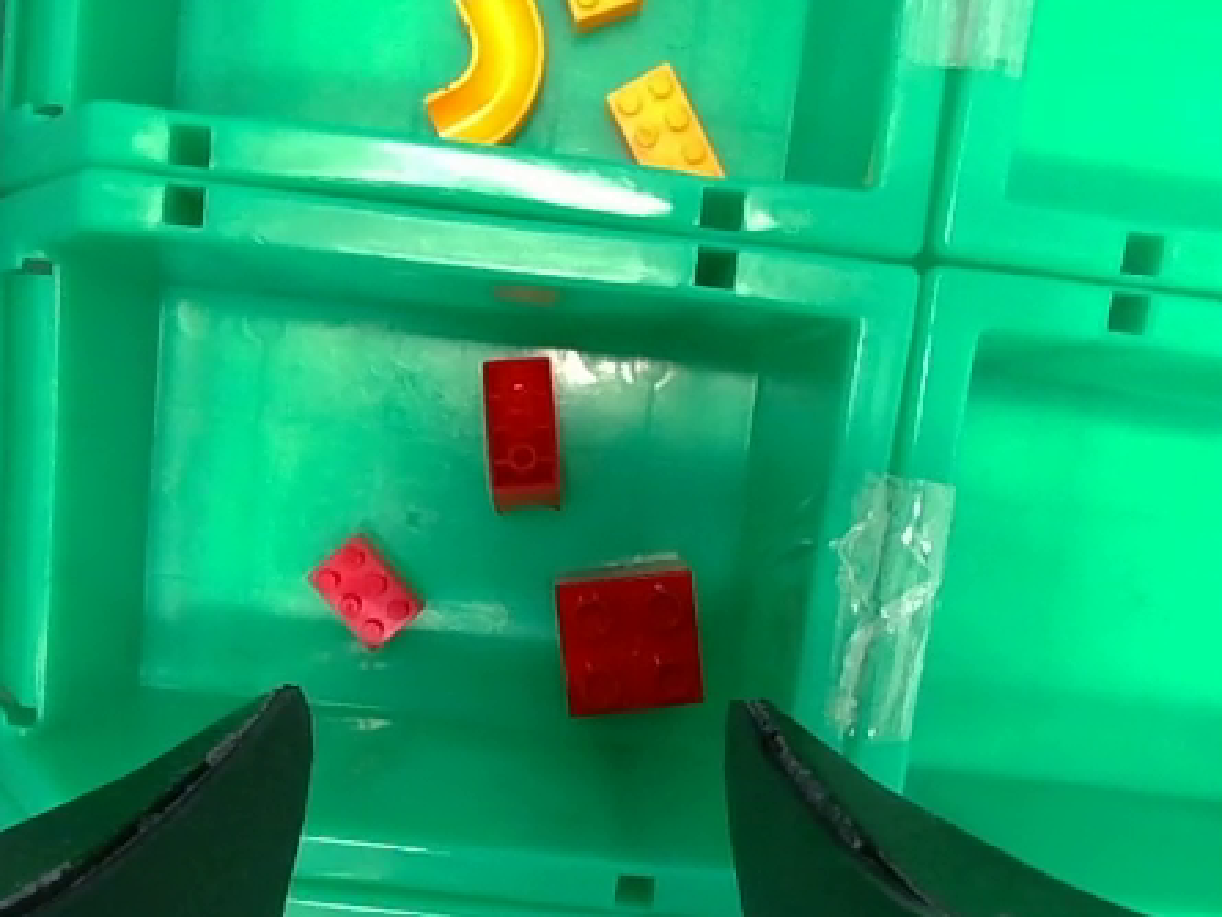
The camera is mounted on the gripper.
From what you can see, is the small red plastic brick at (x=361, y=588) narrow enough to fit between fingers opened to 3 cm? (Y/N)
Y

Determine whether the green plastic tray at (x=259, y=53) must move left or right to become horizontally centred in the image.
right

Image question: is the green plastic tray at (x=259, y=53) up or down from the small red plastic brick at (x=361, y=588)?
up

